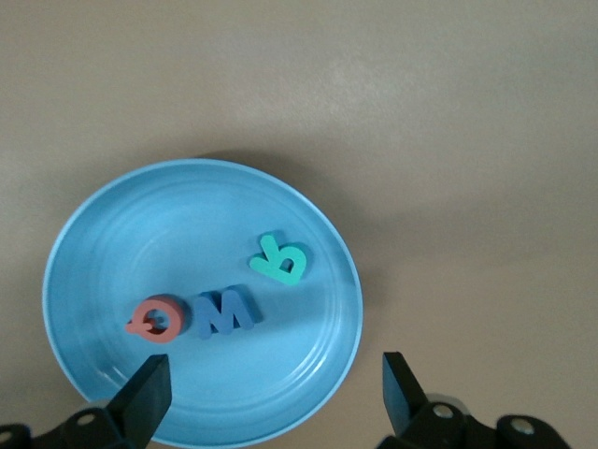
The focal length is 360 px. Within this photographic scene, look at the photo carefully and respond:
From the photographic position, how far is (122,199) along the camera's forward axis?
21.9 centimetres

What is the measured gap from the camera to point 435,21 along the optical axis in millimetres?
218

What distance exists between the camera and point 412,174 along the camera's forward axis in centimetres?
23.7

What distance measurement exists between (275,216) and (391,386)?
0.422ft

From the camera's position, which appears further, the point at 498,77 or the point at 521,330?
the point at 521,330

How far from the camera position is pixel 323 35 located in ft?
0.71

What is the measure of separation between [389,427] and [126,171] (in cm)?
26.8

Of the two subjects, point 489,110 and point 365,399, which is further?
point 365,399

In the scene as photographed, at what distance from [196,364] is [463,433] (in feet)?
0.67

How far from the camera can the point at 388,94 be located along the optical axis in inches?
8.89

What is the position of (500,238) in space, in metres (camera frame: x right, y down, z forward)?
(0.138, 0.008, 0.249)

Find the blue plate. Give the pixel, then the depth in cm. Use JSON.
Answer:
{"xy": [102, 244], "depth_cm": 22.9}

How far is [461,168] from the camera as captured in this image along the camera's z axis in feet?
0.78

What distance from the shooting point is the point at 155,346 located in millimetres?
252

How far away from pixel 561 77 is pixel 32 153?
0.34 metres

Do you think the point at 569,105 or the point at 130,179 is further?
the point at 569,105

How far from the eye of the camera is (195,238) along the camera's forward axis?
9.33 inches

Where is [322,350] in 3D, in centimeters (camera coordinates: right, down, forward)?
(1.5, 8.6, 25.1)
